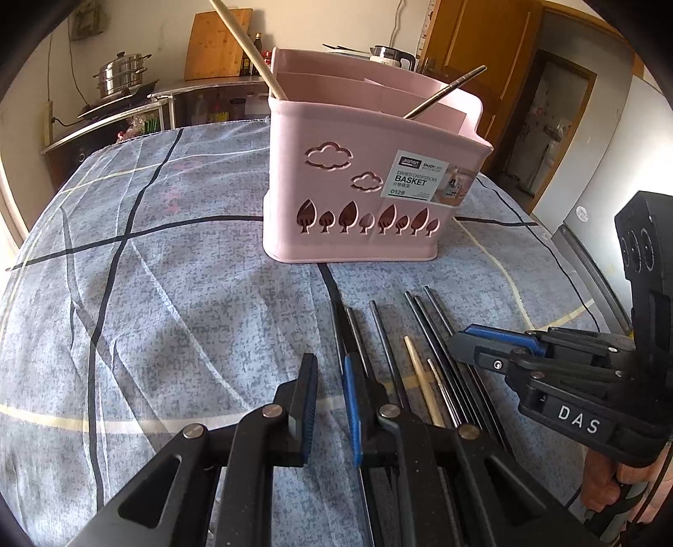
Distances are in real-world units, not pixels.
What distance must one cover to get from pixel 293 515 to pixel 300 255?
6.33 inches

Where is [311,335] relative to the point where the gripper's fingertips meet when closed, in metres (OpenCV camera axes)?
(-0.012, -0.011, 0.016)

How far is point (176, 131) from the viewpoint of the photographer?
318mm

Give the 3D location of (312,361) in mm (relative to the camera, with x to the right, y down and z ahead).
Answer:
(-10, 30, 114)

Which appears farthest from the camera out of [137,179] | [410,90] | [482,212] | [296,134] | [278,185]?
[482,212]

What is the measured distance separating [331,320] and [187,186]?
202 millimetres

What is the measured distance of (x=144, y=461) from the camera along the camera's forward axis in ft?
0.27

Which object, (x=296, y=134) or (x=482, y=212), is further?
(x=482, y=212)

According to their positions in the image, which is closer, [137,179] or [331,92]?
[331,92]

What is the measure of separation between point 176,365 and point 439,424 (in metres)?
0.15

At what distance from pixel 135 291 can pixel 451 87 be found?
0.23m

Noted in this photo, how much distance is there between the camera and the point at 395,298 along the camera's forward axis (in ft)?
0.57

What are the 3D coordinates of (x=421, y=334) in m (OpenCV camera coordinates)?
(0.057, 0.026, 0.160)

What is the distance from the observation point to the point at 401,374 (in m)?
0.14

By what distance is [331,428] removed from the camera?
0.383 feet

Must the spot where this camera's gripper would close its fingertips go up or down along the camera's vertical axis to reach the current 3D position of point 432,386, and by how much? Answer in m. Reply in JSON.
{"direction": "down", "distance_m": 0.020}

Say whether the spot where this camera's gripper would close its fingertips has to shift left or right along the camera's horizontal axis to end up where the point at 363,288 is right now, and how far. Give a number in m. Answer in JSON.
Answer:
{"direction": "right", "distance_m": 0.020}

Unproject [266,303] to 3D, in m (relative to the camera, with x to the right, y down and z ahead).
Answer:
(-0.041, 0.005, 0.153)

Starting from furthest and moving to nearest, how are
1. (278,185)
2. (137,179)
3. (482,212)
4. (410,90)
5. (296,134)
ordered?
(482,212), (137,179), (410,90), (278,185), (296,134)

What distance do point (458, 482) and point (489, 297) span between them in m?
0.18

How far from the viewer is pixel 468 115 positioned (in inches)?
5.73

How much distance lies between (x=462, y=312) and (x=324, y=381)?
0.383 feet

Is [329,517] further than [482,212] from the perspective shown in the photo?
No

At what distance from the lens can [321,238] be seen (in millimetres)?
176

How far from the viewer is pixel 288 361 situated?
0.13 meters

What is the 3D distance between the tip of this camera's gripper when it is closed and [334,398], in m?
0.02

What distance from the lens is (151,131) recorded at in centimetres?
73.8
